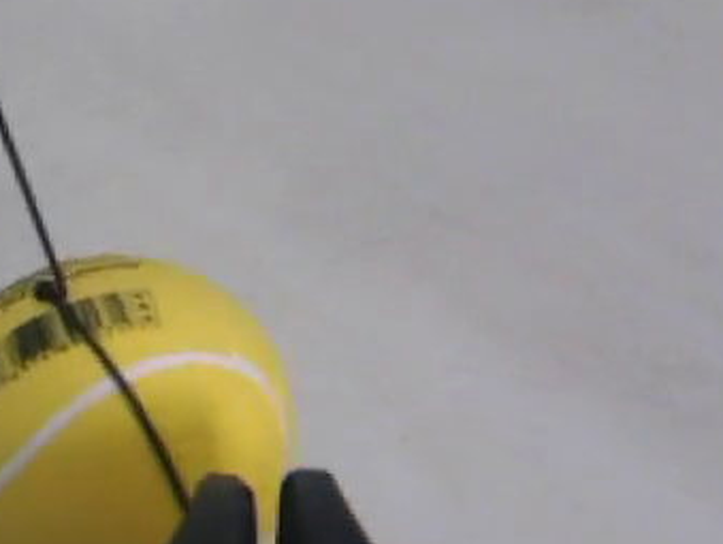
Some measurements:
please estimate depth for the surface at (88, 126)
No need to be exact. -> About 0.59 m.
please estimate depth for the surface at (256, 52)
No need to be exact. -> About 0.64 m.
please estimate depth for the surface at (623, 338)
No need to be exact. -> About 0.42 m.
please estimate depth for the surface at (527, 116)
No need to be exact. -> About 0.55 m.
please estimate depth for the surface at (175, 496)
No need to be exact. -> About 0.12 m.
